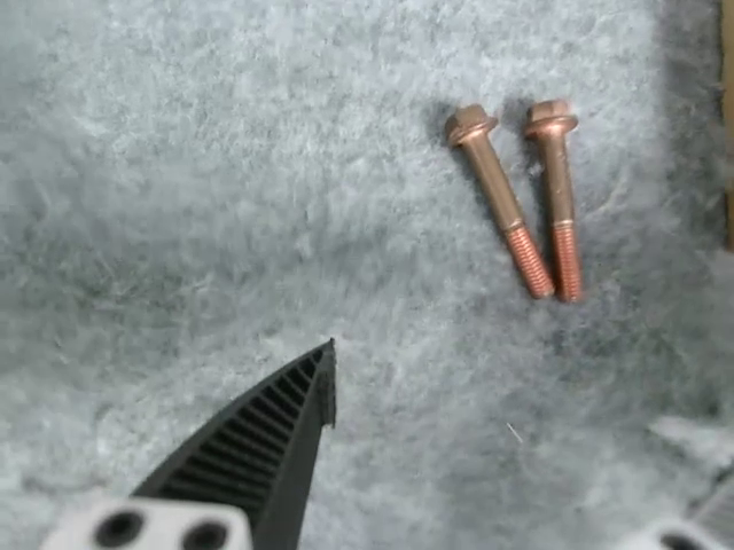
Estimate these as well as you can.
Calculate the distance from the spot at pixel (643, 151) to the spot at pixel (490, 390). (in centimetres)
Around 11.8 cm
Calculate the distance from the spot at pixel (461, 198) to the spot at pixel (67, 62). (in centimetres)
Around 15.5 cm
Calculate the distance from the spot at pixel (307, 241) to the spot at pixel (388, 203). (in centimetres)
Around 3.4 cm
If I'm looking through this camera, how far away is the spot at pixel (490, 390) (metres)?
Around 0.188 m
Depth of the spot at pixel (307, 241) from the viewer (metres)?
Around 0.189 m
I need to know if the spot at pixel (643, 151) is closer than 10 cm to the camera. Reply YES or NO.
NO
